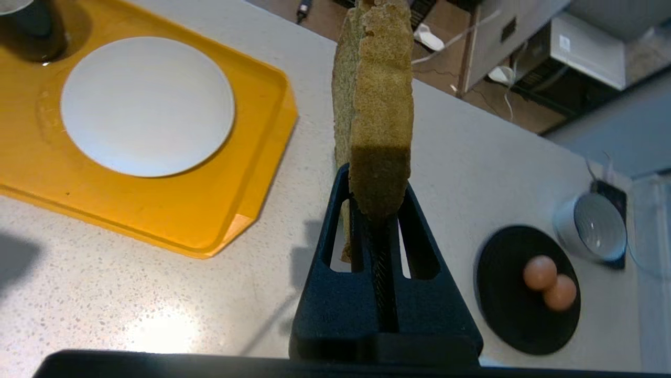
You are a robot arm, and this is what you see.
**Question:** How far back from the lens is the spot at (554, 186)? (in centimeters) Tell me briefly.
**Answer:** 62.6 cm.

**Question:** Between the spot at (159, 189) and the small metal bowl at pixel (597, 226), how much farther out is the latter? (in centimeters) Tell me briefly.
**Answer:** Approximately 13.6 cm.

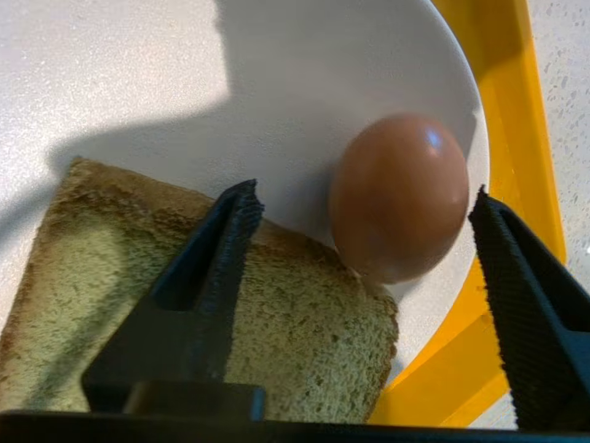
**Question:** How far back from the lens is the bread at pixel (276, 331)? (in centimeters) Tell me briefly.
**Answer:** 13.4 cm.

**Question:** Between the spot at (26, 168) and the spot at (461, 404), how much farther out is the latter? (in centimeters) Tell me briefly.
**Answer:** Approximately 12.0 cm.

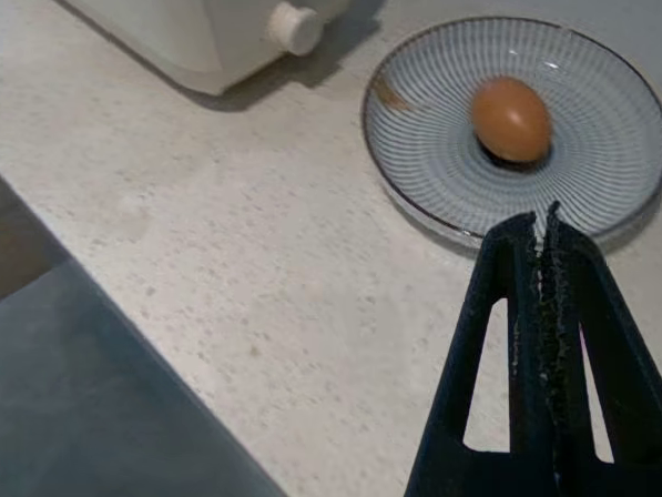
**Question:** How far back from the lens is the spot at (170, 208)? (in centimeters) Tell me briefly.
**Answer:** 41.5 cm.

**Question:** Between the spot at (181, 347) and the spot at (23, 163), how much farther out is the latter? (in centimeters) Tell me briefly.
**Answer:** Approximately 6.5 cm.

